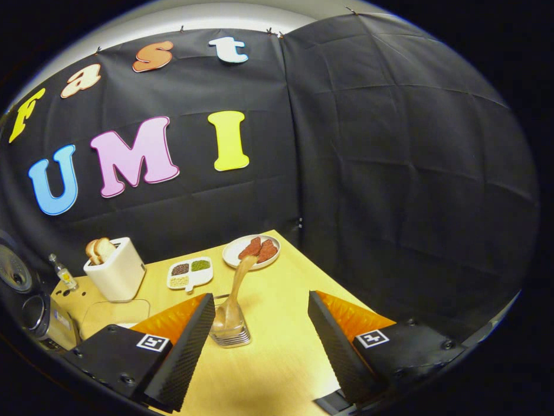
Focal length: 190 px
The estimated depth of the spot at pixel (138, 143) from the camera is 559 millimetres.
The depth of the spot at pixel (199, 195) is 755 millimetres.
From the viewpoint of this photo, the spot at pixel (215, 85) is 675 millimetres away.
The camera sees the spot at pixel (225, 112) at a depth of 736 millimetres.
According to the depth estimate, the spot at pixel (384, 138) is 626 millimetres from the camera.
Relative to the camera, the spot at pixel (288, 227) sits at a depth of 1067 millimetres.
